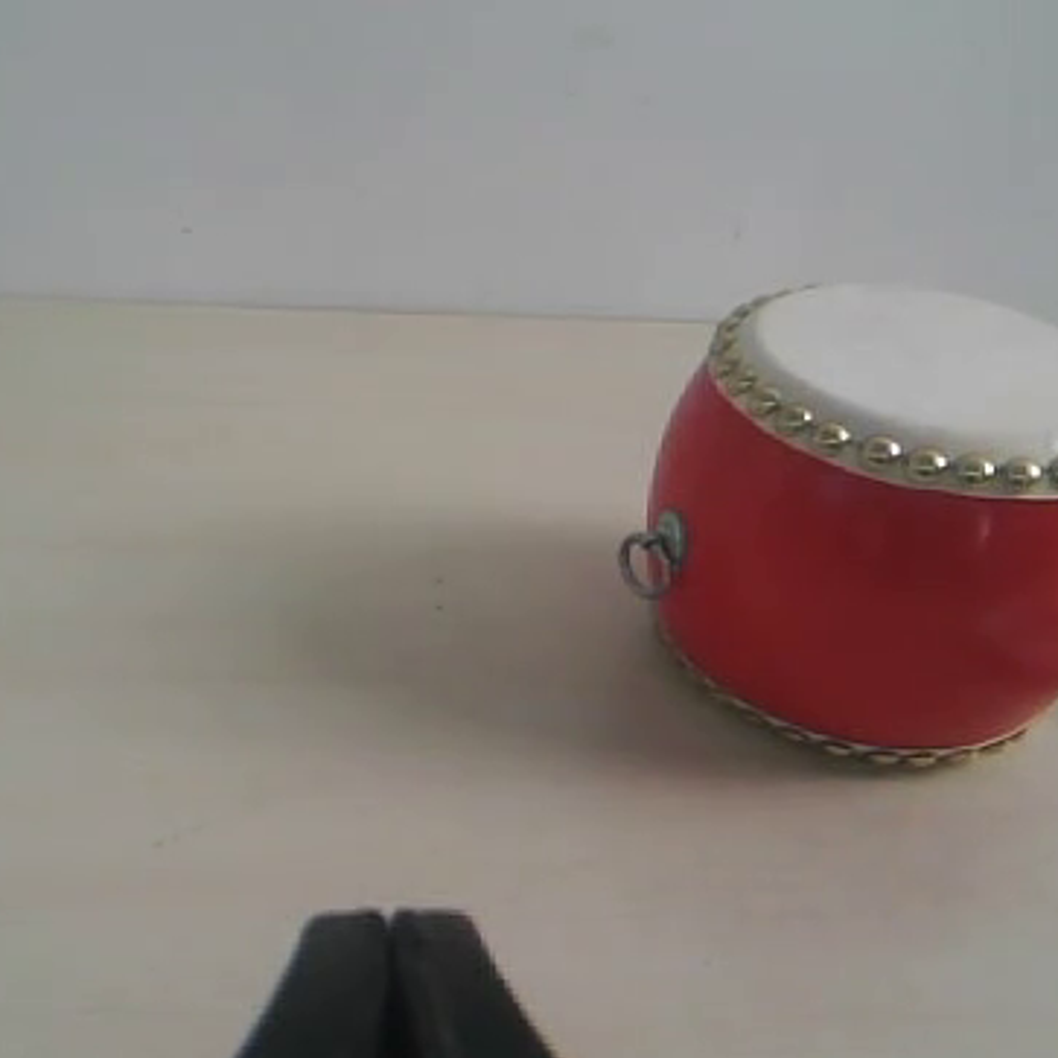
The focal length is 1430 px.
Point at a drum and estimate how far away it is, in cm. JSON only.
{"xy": [887, 552], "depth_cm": 37.1}
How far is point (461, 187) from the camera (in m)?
0.64
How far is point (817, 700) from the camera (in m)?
0.40
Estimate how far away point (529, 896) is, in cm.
36.7
